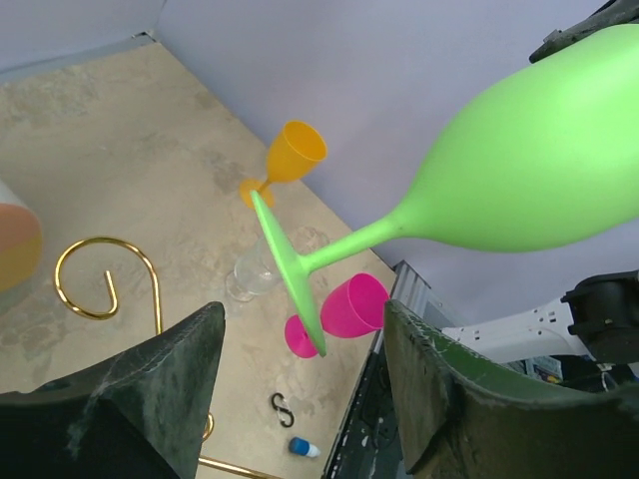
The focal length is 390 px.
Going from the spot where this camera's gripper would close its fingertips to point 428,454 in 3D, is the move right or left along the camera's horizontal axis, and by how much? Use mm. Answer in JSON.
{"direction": "right", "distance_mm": 32}

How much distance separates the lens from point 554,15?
558 mm

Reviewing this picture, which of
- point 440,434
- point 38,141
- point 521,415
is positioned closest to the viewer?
point 521,415

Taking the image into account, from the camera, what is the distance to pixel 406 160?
76.6 centimetres

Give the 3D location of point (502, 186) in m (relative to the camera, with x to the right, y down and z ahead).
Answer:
(0.070, -0.022, 0.151)

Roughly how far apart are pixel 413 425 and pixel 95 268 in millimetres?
511

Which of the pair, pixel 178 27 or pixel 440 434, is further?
pixel 178 27

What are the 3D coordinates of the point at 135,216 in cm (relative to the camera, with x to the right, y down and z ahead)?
(-27.8, -3.9, 56.7)

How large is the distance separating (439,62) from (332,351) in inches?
20.62

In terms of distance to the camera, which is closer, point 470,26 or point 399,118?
point 470,26

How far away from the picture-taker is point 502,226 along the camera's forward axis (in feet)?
0.522

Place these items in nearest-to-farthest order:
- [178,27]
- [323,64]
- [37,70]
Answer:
[37,70], [323,64], [178,27]

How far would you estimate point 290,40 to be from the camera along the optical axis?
71.7 centimetres

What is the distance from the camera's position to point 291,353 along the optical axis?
0.621 meters

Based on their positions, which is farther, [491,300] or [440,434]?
[491,300]

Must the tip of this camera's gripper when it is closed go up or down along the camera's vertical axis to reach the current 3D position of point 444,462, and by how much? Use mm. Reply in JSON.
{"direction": "down", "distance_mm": 19}

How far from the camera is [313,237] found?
0.782 metres

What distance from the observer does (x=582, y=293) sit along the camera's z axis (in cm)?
49.6

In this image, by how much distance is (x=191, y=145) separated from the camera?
69.7 centimetres

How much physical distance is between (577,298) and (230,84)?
73.5 cm

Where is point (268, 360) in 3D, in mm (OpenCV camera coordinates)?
(-86, 179, 590)

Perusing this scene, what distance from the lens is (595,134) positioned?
0.141 meters

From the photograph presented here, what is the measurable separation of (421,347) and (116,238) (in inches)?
21.53

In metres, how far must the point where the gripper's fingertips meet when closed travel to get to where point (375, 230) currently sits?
0.046

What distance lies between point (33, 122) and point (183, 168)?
21.2 centimetres

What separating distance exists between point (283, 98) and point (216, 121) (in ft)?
0.467

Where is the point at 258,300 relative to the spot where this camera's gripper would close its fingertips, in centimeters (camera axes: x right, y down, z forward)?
(-9.9, 6.9, 48.2)
